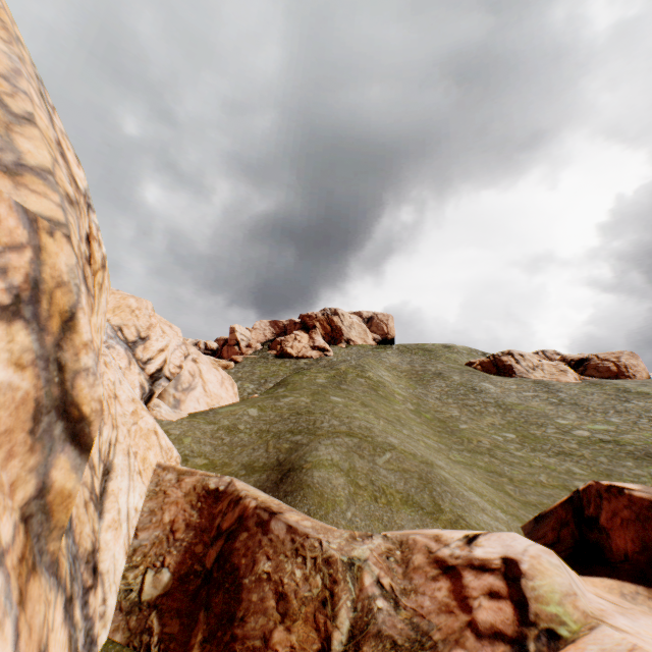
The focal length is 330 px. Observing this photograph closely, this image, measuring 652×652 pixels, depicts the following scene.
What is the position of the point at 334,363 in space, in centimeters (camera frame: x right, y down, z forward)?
(167, 717, 6288)

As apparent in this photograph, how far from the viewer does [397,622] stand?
245 inches

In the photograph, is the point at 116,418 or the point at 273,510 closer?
the point at 273,510

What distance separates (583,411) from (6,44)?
43.8 m

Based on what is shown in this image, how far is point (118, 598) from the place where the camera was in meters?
8.15

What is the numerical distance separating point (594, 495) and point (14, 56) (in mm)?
16788

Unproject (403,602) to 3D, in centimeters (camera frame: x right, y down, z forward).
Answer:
(159, 564, 665)

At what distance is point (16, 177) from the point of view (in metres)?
4.39

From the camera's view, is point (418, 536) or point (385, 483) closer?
point (418, 536)

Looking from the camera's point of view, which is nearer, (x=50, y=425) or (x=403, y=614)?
(x=50, y=425)

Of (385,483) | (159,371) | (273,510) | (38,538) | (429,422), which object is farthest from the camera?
(429,422)

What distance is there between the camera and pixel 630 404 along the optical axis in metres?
33.5

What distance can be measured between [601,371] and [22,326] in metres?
67.3

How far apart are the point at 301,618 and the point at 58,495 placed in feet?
17.2

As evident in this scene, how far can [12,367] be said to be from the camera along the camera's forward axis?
3.71 meters

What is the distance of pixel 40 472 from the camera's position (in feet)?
13.4

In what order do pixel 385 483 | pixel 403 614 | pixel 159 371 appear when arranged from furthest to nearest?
pixel 159 371 > pixel 385 483 > pixel 403 614

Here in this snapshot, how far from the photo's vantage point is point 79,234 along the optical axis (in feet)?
17.9

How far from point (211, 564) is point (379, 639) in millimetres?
4568

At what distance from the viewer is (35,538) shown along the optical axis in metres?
4.00

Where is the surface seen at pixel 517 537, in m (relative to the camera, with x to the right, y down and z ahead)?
(4.37, 4.84, 7.46)

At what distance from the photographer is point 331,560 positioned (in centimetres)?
748

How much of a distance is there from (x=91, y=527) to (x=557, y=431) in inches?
1264
